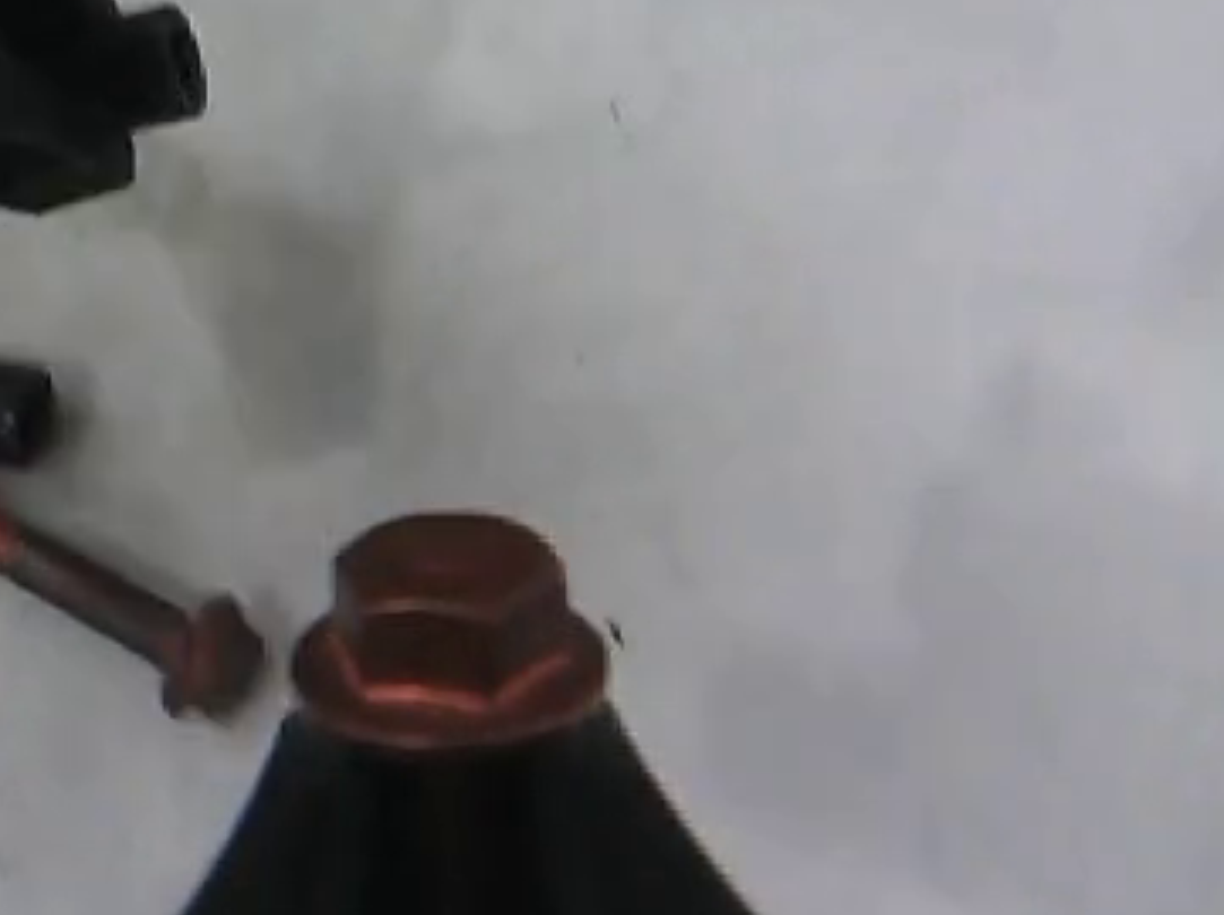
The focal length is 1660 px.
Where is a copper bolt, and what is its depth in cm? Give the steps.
Position in the image: (456, 645)
Edge pixels: (450, 516), (450, 747)
Apparent size = 747 - 516 = 231 px
Actual size: about 1.5 cm
Depth = focal length * actual size / apparent size = 1660 * 1.5 / 231 = 10.8 cm
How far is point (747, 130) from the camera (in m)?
0.292
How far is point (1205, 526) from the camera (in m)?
0.268
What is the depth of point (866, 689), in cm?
26.7
